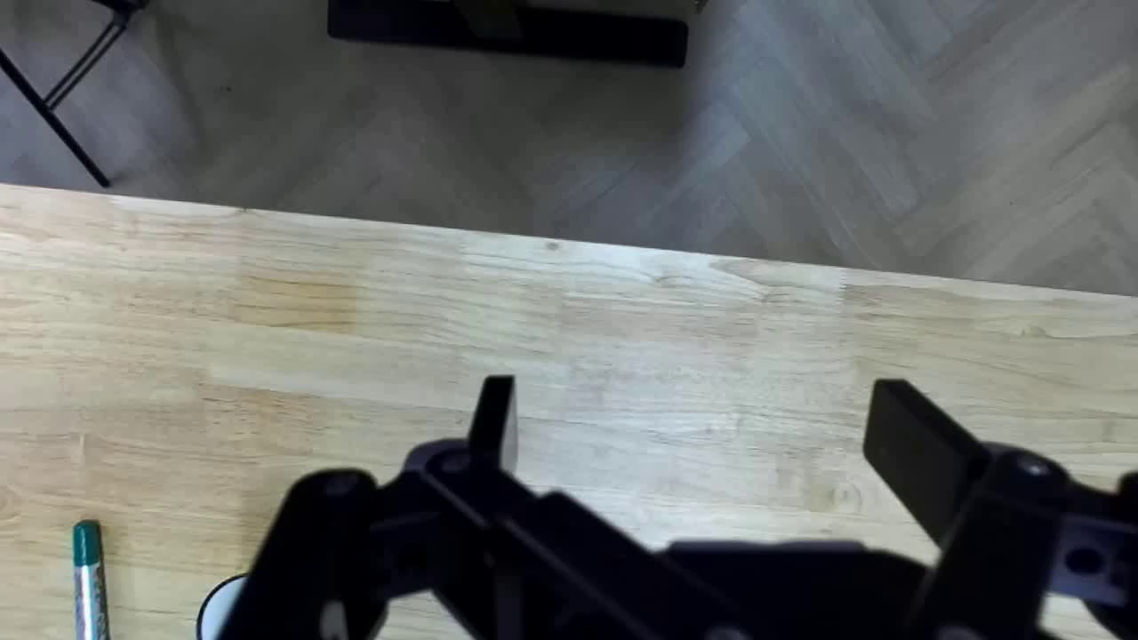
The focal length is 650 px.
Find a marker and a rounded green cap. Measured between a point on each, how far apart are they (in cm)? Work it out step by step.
Marker: pixel (84, 603), depth ≈ 52.3 cm
Rounded green cap: pixel (84, 534), depth ≈ 51.8 cm
Gap across the image ≈ 5.7 cm
Depth gap = 52.3 - 51.8 = 0.5 cm
Straight-line distance = √(gap across the image² + depth gap²) = √(5.7² + 0.5²) = 5.7 cm
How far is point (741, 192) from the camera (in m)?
1.293
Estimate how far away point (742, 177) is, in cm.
129.0
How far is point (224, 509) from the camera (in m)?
0.525
